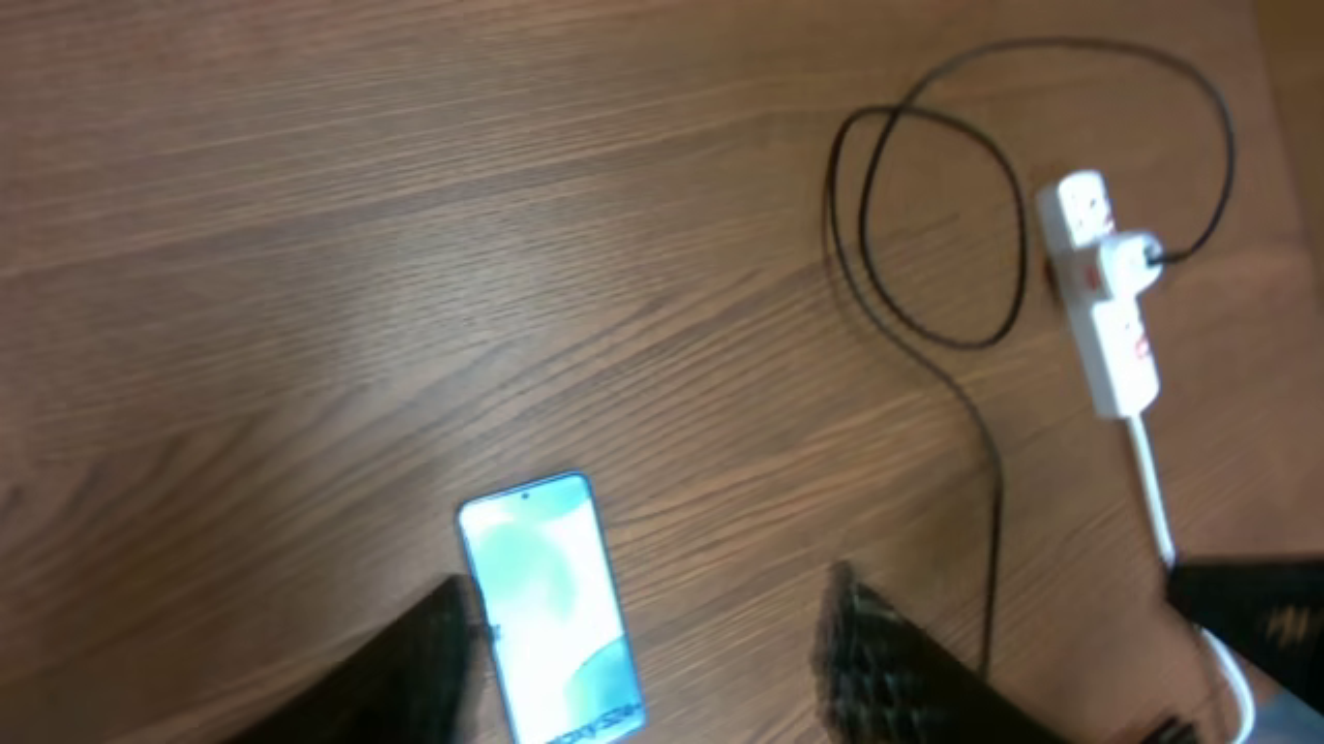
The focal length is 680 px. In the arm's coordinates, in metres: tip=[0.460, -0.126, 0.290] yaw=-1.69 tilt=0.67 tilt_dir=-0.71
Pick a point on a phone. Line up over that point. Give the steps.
Phone: at (530, 530)
Spot straight below the gripper: (439, 476)
Error right in the image ≈ 0.049 m
Error up in the image ≈ -0.030 m
Image right, in the arm's axes = (cos(yaw), sin(yaw)) = (cos(-1.69), sin(-1.69)) = (-0.119, -0.993)
Image up, in the arm's axes = (-sin(yaw), cos(yaw)) = (0.993, -0.119)
Move = error right × image right + error up × image up = 0.049 × (-0.119, -0.993) + (-0.030) × (0.993, -0.119) = (-0.036, -0.045) m
New position = tip + move = (0.460, -0.126) + (-0.036, -0.045) = (0.424, -0.171) m
Distance to move = √((-0.036)² + (-0.045)²) = 0.058 m
Lined up before moving (within 0.02 m)? 0.058 ≥ 0.02, so no
